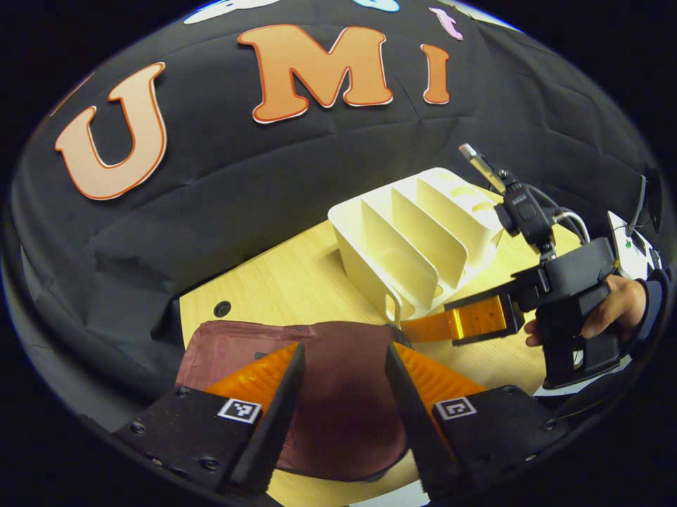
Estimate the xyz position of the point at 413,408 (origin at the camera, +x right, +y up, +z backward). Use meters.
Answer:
(0.032, -0.073, -0.069)

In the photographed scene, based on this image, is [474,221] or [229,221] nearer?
[474,221]

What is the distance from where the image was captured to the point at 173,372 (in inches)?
15.98

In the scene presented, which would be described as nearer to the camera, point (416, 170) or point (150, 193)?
point (150, 193)

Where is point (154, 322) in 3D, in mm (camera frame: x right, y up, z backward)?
(-511, -216, -441)

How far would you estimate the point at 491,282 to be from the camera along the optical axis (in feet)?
1.445

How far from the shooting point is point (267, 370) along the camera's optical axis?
99 millimetres

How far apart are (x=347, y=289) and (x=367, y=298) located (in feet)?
0.210

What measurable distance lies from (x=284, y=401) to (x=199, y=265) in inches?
23.45

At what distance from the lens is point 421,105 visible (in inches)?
20.36

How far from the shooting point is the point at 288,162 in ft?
1.575

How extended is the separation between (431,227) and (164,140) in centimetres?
56.0

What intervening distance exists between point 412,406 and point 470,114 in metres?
1.037

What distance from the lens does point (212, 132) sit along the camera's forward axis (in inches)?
12.85

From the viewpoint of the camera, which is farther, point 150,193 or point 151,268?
point 151,268

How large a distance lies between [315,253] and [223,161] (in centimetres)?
36.8

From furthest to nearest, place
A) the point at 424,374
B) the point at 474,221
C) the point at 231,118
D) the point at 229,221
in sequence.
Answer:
the point at 229,221
the point at 474,221
the point at 231,118
the point at 424,374

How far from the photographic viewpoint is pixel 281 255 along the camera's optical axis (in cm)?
64.7

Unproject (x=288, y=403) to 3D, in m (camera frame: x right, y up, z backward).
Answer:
(-0.023, -0.077, -0.079)

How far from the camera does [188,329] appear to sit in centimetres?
49.1

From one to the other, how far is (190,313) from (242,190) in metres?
0.423

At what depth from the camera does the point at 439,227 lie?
1.309 feet

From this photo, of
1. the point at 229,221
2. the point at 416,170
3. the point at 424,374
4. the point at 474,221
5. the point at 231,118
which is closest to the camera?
the point at 424,374
